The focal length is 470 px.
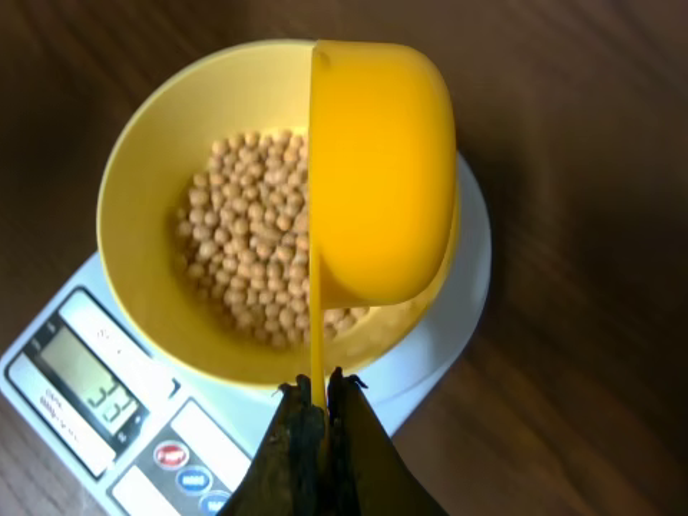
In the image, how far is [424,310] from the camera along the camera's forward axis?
142 mm

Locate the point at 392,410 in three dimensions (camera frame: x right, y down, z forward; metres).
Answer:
(0.020, 0.063, 0.195)

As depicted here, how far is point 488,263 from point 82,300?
0.180 metres

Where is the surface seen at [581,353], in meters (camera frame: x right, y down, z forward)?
(0.111, 0.045, 0.227)

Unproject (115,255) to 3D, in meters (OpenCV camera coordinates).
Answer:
(-0.077, -0.001, 0.151)

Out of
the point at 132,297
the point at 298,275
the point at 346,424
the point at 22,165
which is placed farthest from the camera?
the point at 22,165

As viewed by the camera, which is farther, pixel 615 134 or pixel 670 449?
pixel 615 134

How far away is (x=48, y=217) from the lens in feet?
0.766

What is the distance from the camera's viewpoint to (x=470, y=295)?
19.3 centimetres

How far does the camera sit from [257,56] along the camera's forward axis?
0.166 m

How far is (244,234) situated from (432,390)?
4.48 inches

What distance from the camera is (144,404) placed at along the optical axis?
0.644ft

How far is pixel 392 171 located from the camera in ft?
0.312

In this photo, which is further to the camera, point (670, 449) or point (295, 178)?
point (670, 449)

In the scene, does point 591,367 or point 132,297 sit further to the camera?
point 591,367

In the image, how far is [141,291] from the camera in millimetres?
155

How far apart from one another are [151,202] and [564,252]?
0.194 metres

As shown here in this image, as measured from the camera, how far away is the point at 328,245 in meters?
0.095

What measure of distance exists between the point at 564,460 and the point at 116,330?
0.209 meters

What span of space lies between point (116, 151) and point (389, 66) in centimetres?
10.2

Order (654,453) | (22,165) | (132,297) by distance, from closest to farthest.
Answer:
(132,297), (654,453), (22,165)

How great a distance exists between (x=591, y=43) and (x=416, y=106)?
224 mm

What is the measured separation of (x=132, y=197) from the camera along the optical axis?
0.532ft
